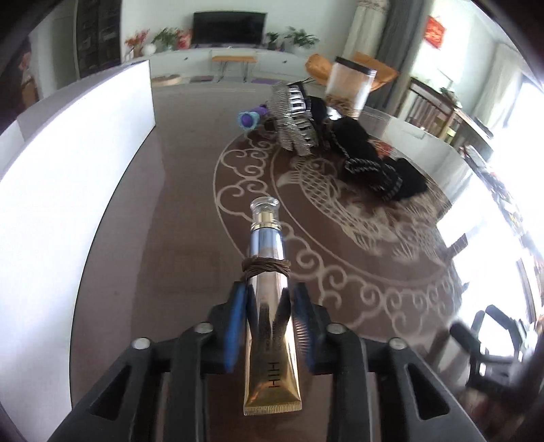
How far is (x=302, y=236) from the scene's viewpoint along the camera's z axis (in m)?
0.170

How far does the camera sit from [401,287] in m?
0.156

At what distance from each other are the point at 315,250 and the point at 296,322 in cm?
8.2

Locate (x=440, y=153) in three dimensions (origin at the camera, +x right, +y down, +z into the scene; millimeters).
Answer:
(495, -241, 422)

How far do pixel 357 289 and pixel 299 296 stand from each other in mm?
75

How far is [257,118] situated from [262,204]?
0.489 feet

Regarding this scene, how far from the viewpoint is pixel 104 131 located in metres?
0.129

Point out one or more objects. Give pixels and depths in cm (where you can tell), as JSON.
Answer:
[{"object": "brown hair tie", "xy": [266, 266]}, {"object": "black scrunchie", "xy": [371, 163], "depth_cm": 20.1}, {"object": "white box", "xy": [78, 143]}]

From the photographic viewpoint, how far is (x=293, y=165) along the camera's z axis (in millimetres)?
222

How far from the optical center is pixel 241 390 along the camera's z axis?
102 millimetres

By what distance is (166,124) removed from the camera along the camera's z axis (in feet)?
0.813

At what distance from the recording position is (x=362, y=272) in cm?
16.0

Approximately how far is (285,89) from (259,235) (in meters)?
0.197

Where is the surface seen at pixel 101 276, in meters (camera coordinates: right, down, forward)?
(-0.126, 0.029, 0.124)

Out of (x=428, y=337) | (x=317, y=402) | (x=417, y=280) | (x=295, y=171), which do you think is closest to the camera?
(x=317, y=402)

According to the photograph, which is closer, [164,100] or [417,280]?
[417,280]

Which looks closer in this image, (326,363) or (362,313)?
(326,363)

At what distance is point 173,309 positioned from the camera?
0.123 meters
